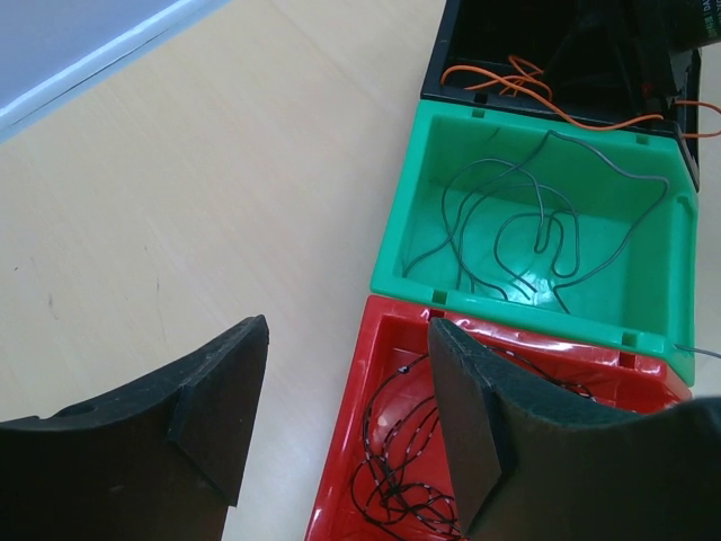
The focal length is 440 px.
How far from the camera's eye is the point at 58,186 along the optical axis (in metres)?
0.350

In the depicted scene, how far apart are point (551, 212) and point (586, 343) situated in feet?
0.425

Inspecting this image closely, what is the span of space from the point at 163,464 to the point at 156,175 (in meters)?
0.323

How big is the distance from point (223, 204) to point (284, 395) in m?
0.150

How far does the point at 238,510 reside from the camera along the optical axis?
264 millimetres

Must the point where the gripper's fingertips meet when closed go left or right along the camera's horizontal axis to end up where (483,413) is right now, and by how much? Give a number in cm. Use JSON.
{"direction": "right", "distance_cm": 2.8}

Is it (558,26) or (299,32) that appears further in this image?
(299,32)

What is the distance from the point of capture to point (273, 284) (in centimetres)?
31.0

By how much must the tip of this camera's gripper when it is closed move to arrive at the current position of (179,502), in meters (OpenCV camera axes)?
(-0.027, 0.024, -0.071)

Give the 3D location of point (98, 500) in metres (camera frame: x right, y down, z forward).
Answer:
(-0.036, 0.030, 0.059)

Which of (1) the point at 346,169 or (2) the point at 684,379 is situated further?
(1) the point at 346,169

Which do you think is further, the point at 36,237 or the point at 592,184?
the point at 36,237

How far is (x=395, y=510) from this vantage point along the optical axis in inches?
10.09

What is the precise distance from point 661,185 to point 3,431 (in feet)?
1.006

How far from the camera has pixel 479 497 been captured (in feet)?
0.278

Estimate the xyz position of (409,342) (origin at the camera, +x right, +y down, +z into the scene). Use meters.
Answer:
(0.027, 0.038, 0.257)

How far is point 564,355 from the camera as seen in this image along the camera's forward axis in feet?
0.676

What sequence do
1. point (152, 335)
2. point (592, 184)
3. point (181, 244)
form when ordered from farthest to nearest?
point (181, 244)
point (152, 335)
point (592, 184)

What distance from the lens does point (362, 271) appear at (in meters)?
0.308

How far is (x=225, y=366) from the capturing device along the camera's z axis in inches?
4.10

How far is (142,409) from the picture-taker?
0.073m

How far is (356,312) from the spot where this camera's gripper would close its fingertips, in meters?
0.149

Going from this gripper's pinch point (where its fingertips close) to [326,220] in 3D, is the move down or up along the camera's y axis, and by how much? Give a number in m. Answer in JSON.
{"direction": "up", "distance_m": 0.057}

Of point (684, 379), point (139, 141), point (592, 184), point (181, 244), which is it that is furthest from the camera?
point (139, 141)

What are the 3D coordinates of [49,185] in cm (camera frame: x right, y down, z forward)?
(-25.3, -7.4, 35.1)

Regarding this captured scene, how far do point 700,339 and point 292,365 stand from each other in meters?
0.261

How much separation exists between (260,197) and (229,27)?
0.179 m
